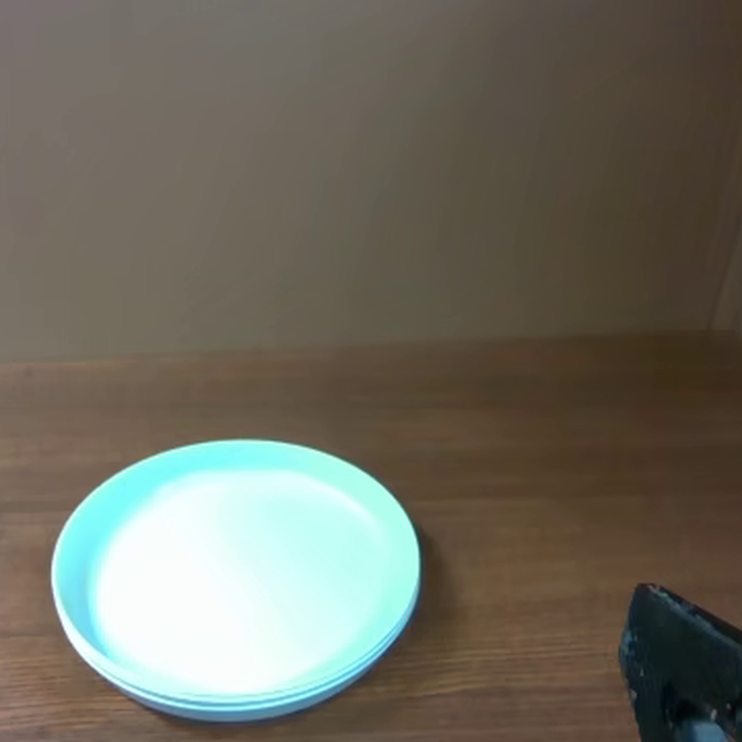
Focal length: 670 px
The distance from the fingertips to the top plate located at (235, 565) is 0.270 metres.
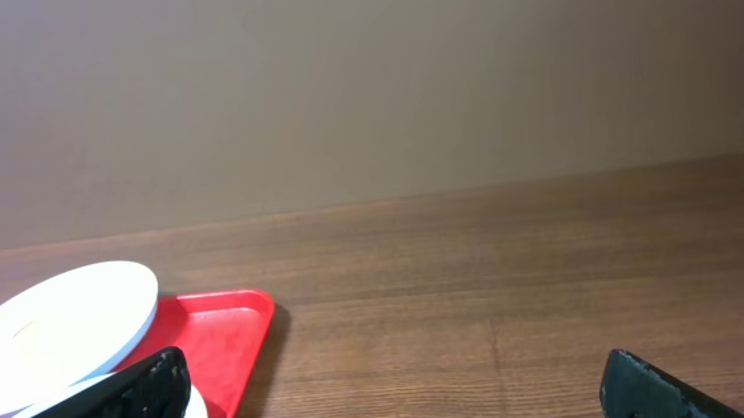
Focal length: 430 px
The distance from the fingertips to the red tray located at (215, 323) is 0.371 metres.
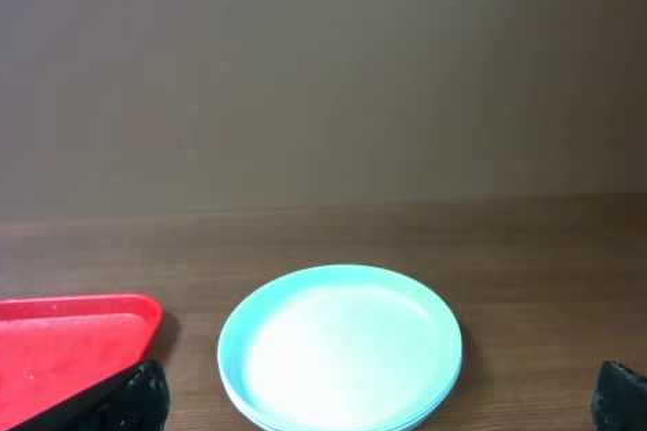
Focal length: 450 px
The distance from the fingertips to the top plate located at (339, 342) is 0.273 metres.
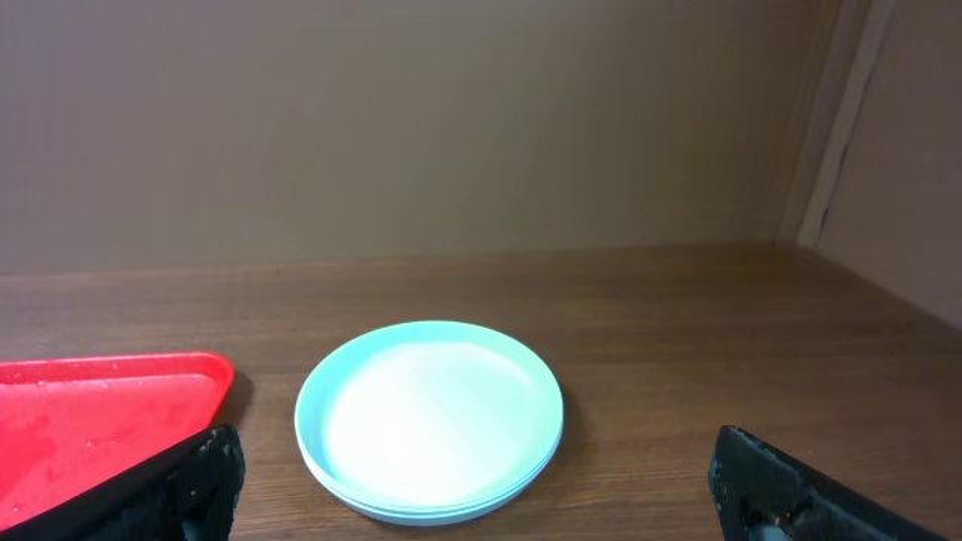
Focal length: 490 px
The distance from the fingertips to the red tray located at (95, 411) is 0.399 metres.
